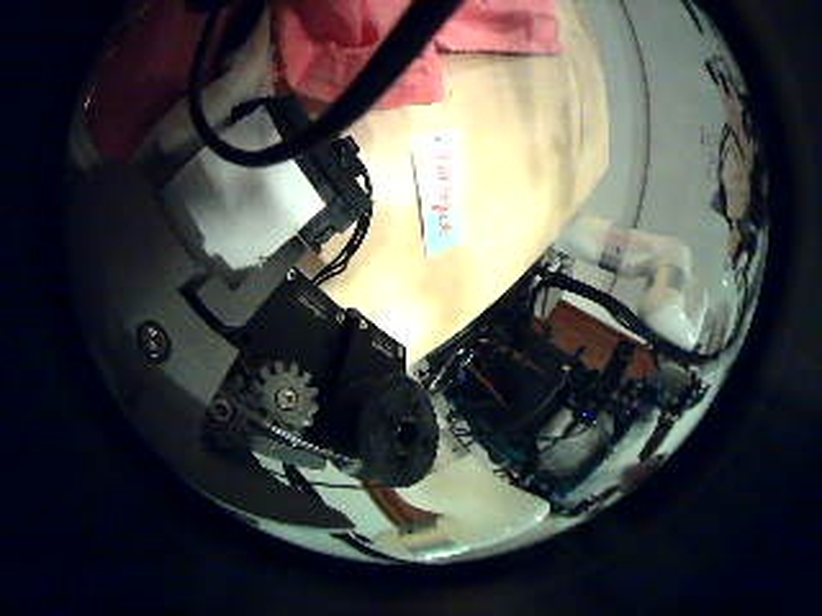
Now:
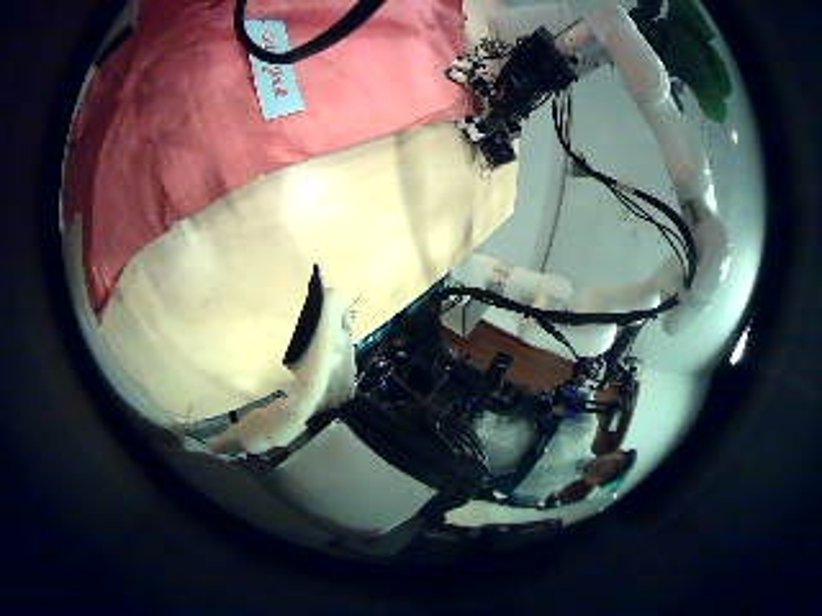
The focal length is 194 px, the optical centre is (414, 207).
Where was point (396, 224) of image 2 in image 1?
[508, 158]
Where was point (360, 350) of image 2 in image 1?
[444, 345]
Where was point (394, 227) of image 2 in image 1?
[505, 161]
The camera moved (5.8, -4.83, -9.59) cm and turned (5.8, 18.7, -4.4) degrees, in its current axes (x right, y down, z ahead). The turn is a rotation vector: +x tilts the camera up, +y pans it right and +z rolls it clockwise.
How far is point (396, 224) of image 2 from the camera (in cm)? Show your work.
Same point in image 1: (508, 158)
Lens distortion: too large to triangulate
Estimated depth ~ 28.8 cm
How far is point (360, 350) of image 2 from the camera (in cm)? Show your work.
Same point in image 1: (444, 345)
Lens distortion: too large to triangulate
Estimated depth ~ 35.7 cm
